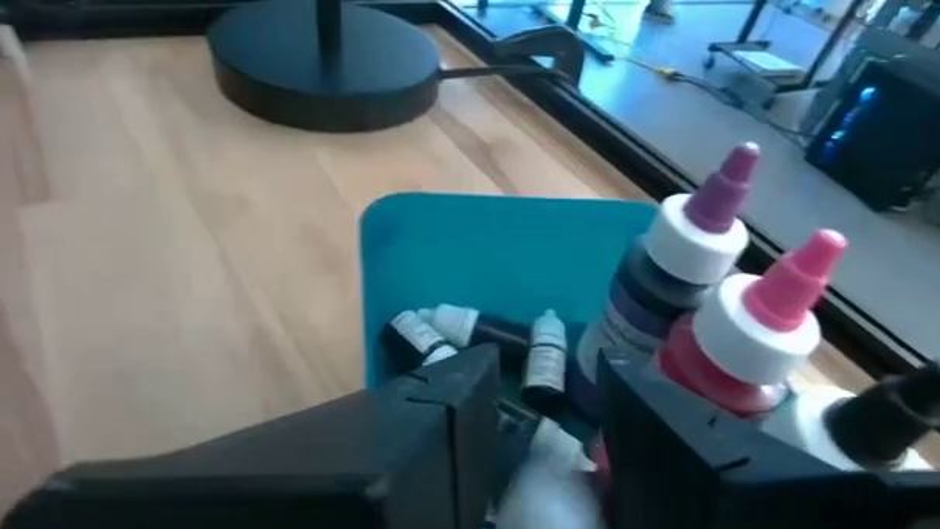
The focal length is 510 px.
how far is the tiny white-capped bottle located at (540, 477) off the gripper line vertically in the hand cam
A rough figure will do. Reply in plain English. It's 0.06 meters down.
Along the direction of approach, how far does the tiny white-capped bottle located at (540, 477) lie ahead of the tips? A rough figure will do. Reply in plain English. Roughly 0.04 meters.
